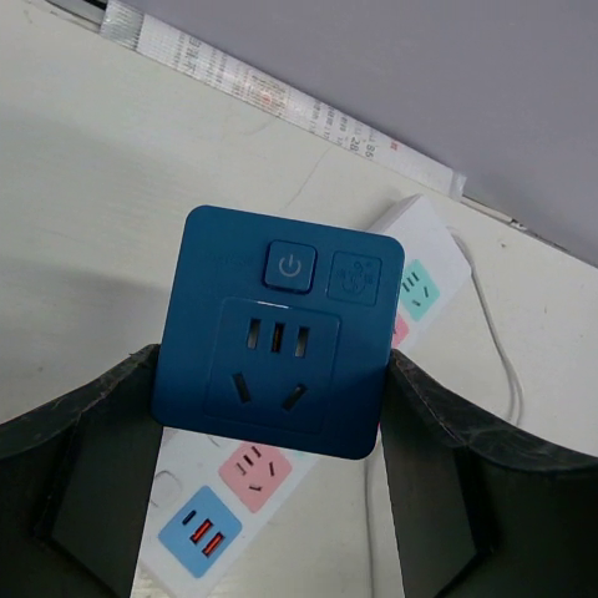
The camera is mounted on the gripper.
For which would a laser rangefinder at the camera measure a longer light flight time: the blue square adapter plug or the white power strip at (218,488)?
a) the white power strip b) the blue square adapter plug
a
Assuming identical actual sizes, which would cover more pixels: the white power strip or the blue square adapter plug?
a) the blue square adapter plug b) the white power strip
a
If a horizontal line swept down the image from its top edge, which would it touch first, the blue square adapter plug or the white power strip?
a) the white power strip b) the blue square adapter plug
b
